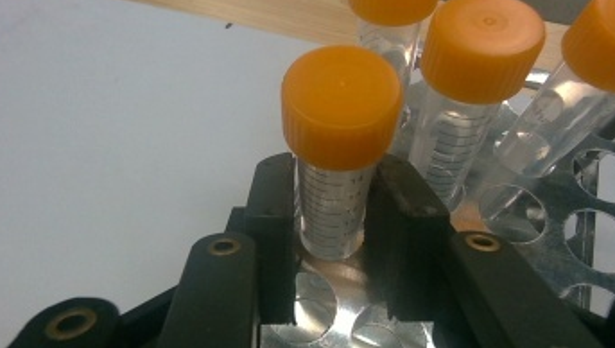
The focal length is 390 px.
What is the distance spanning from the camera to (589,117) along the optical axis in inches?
3.56

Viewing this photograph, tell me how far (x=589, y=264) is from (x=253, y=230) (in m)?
0.093

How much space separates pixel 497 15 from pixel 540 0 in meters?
1.618

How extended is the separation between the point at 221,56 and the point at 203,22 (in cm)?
3.9

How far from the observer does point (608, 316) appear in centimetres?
6.0

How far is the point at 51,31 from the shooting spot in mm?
279

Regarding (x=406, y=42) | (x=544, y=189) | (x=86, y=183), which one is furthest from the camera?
(x=86, y=183)

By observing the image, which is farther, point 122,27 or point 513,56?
point 122,27

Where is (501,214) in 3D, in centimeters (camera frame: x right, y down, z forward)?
(5.6, 1.2, 11.4)

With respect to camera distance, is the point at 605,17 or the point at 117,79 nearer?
the point at 605,17

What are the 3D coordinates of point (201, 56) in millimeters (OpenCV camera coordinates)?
(-70, -77, 259)

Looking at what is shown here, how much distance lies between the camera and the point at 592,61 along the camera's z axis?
0.258ft

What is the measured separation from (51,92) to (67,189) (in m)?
0.079

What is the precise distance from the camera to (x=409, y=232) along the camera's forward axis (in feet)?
0.238

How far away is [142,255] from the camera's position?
0.187 meters

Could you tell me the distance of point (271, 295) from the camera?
0.250 ft

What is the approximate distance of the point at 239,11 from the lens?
1.036ft

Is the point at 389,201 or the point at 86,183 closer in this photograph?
the point at 389,201

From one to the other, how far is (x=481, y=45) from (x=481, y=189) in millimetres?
59

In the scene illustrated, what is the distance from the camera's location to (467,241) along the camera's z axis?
0.071 meters

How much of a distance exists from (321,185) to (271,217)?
1.1 cm

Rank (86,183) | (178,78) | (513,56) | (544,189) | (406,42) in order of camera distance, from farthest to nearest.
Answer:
(178,78) > (86,183) > (544,189) > (406,42) > (513,56)

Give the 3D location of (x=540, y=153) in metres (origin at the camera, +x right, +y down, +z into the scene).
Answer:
(0.064, -0.006, 0.108)
